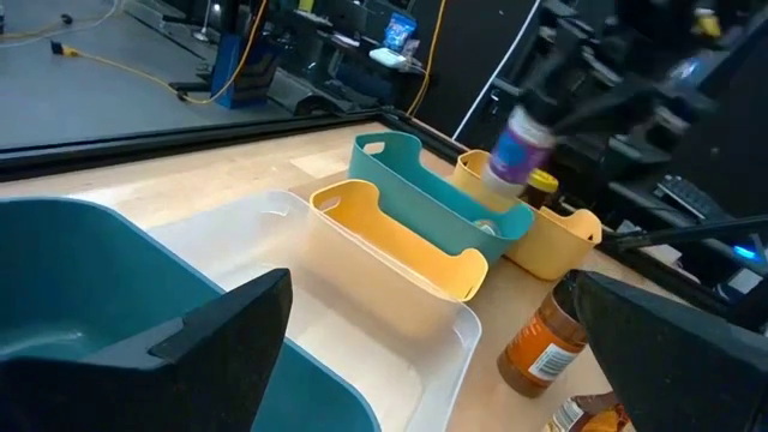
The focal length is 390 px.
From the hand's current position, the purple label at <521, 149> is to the right.
